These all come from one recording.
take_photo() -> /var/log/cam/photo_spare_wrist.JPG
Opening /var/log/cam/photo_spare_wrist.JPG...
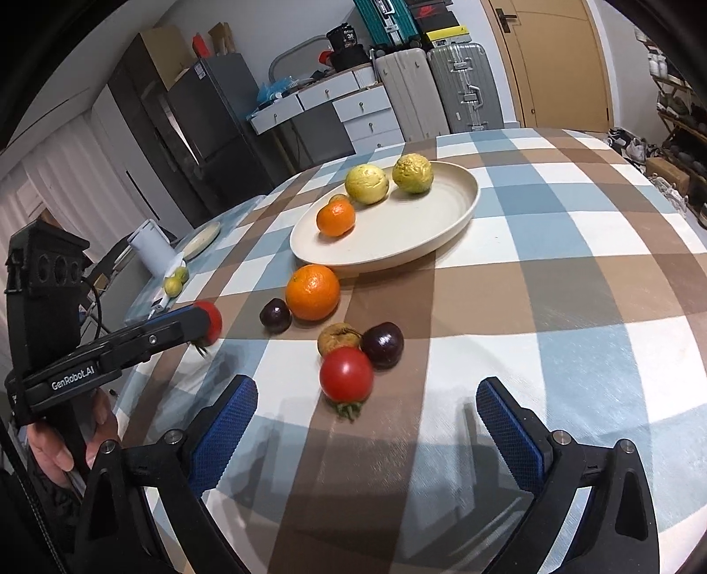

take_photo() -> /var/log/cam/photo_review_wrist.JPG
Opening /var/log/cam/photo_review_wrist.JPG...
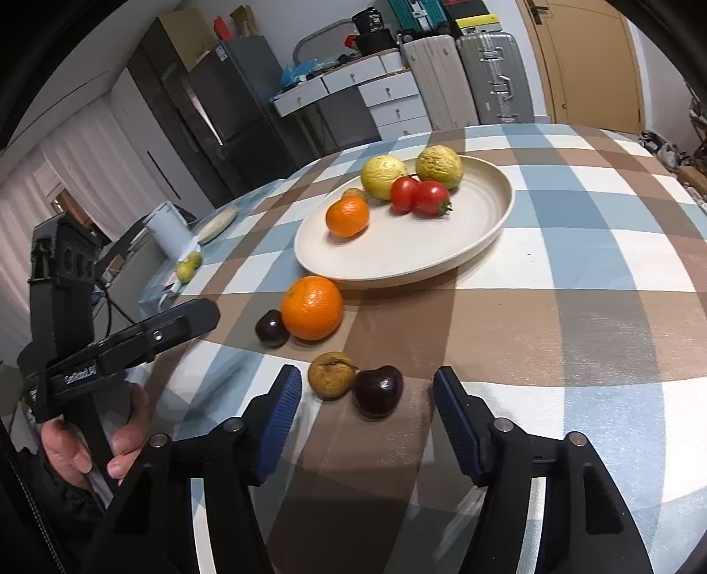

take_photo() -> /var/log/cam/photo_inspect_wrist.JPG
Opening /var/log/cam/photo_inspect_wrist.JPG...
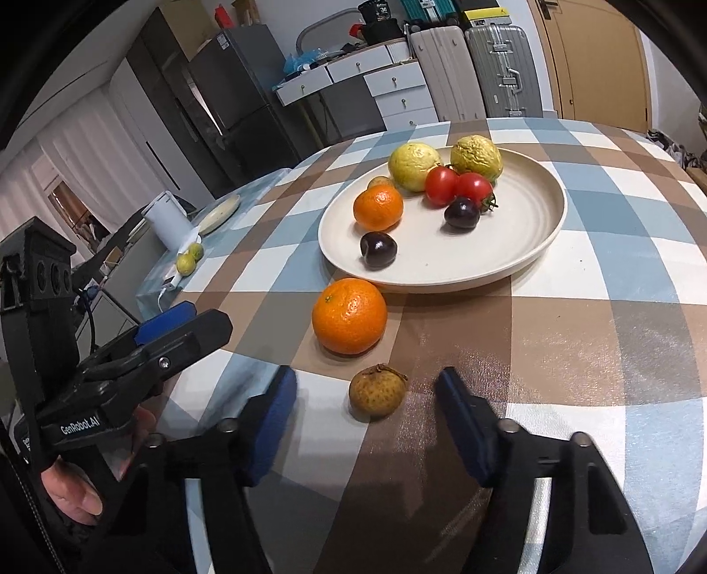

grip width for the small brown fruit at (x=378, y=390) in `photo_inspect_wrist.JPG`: 2.5 cm
